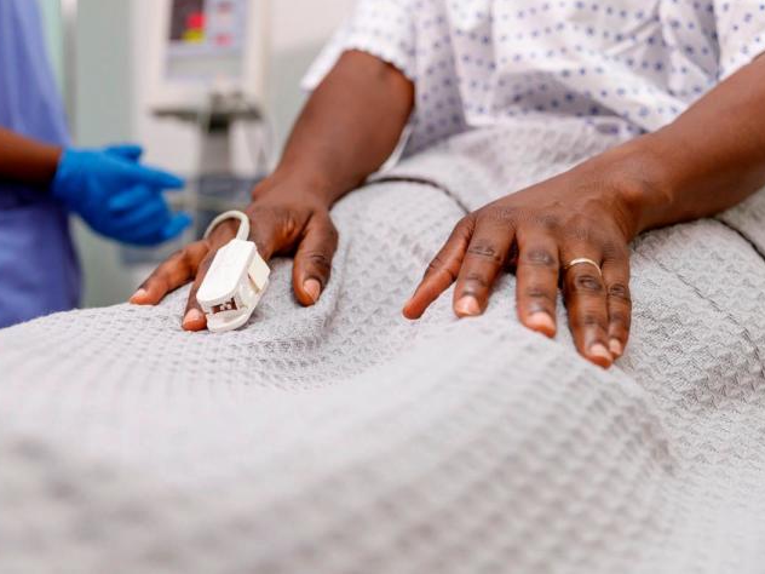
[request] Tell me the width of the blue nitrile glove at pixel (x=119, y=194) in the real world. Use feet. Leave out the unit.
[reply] 0.4
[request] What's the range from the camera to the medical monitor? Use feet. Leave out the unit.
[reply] 8.4
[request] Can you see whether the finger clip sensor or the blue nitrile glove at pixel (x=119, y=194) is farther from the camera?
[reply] blue nitrile glove
